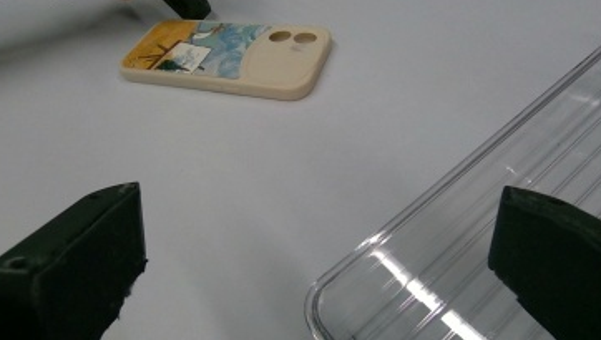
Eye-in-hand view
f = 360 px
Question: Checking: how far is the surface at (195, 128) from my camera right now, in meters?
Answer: 0.253

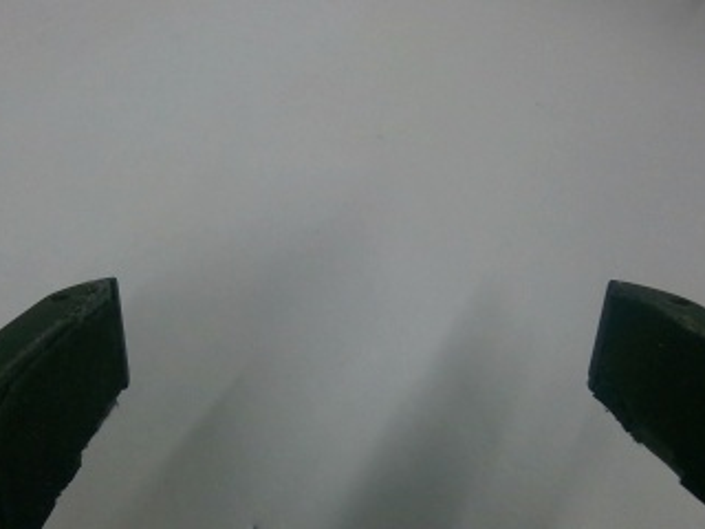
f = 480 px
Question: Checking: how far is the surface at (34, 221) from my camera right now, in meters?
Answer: 0.146

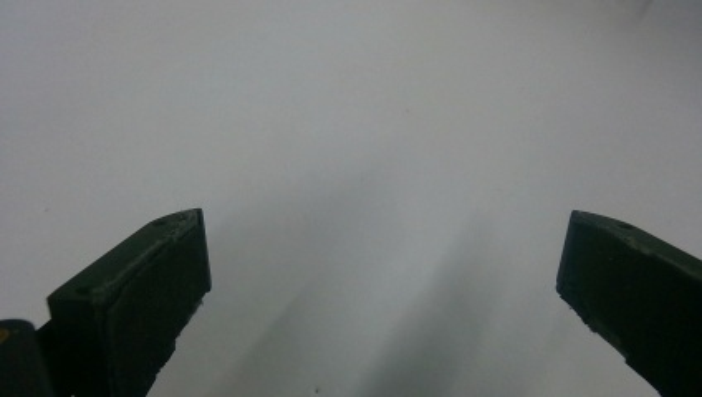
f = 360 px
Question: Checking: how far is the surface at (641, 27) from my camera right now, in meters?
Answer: 0.254

